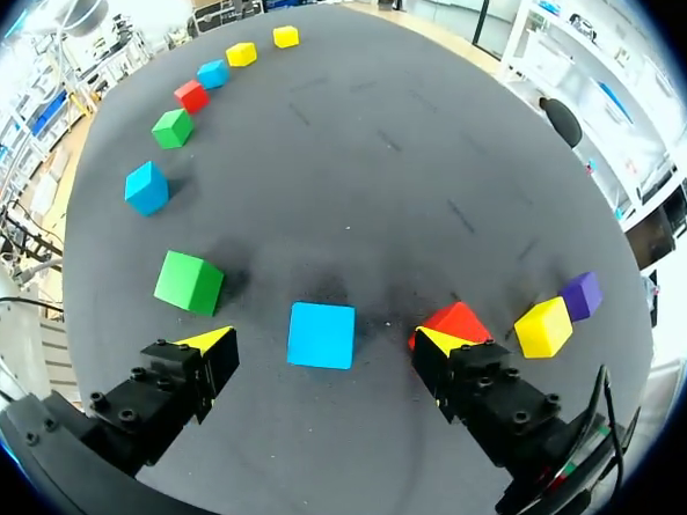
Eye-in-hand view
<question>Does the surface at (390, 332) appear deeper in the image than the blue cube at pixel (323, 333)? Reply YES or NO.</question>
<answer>YES</answer>
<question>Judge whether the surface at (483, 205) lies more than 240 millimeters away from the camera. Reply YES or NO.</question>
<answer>NO</answer>
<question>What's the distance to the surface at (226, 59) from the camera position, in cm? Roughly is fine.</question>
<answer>It's about 26 centimeters away.</answer>
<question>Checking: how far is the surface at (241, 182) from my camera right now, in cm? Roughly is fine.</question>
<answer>About 17 centimeters from the camera.</answer>
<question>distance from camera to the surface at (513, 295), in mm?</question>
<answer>Around 145 millimeters.</answer>
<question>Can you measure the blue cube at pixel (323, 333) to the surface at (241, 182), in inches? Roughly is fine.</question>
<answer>~5 inches</answer>
